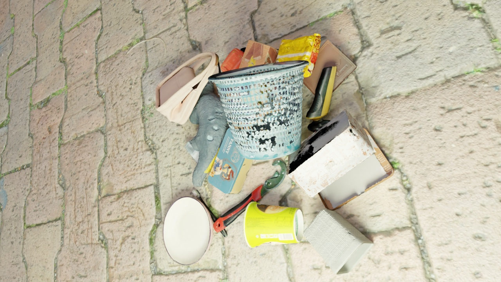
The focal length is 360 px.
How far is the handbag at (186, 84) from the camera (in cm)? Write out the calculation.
Opposite edges: (211, 52), (169, 120)
Real size across the view ≈ 24.4 cm
Apparent size = √((211 − 169)² + (120 − 52)²) = 80 px
Distance = focal length × real size ÷ apparent size = 360 × 24.4 ÷ 80 = 109.8 cm
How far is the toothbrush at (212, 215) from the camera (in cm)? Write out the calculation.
Opposite edges: (193, 189), (227, 236)
Real size across the view ≈ 16.5 cm
Apparent size = √((227 − 193)² + (236 − 189)²) = 58 px
Distance = focal length × real size ÷ apparent size = 360 × 16.5 ÷ 58 = 102.4 cm
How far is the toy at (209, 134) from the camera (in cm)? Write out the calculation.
Opposite edges: (209, 82), (195, 186)
Real size across the view ≈ 30.7 cm
Apparent size = √((209 − 195)² + (186 − 82)²) = 105 px
Distance = focal length × real size ÷ apparent size = 360 × 30.7 ÷ 105 = 105.3 cm
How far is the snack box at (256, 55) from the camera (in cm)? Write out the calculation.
Opposite edges: (243, 54), (277, 54)
Real size across the view ≈ 9.4 cm
Apparent size = 277 − 243 = 34 px
Distance = focal length × real size ÷ apparent size = 360 × 9.4 ÷ 34 = 99.5 cm
